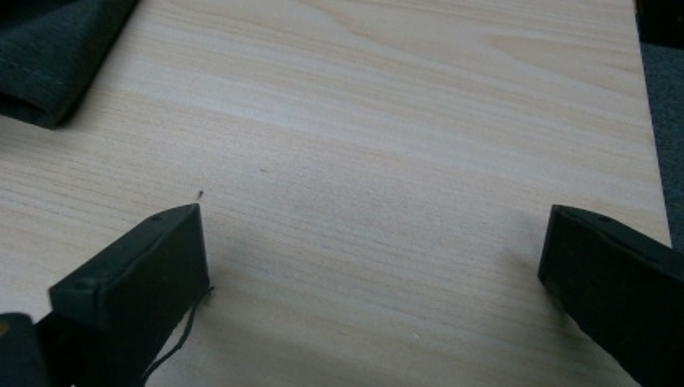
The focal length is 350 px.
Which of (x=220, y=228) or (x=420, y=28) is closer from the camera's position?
(x=220, y=228)

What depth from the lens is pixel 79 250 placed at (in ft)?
0.343

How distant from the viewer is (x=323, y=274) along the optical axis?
0.332 feet

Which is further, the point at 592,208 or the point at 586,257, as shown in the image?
the point at 592,208

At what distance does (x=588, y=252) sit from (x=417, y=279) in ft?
0.140

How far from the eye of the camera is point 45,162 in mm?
118

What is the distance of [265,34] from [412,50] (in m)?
0.061

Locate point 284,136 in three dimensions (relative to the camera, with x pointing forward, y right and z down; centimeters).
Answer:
(12.3, -2.0, -2.0)

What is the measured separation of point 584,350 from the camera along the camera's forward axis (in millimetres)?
92

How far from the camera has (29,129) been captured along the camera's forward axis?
12.5 cm

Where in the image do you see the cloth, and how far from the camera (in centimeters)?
(49, 55), 12.4 centimeters

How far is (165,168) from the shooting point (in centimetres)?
11.7

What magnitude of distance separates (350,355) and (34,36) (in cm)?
15.8

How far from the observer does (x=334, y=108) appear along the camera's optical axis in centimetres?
12.8

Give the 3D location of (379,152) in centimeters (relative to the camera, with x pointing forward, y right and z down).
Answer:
(12.0, 1.3, -1.4)

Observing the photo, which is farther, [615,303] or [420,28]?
[420,28]

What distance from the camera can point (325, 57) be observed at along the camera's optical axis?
140 millimetres

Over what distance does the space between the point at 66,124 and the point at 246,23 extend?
0.260 ft
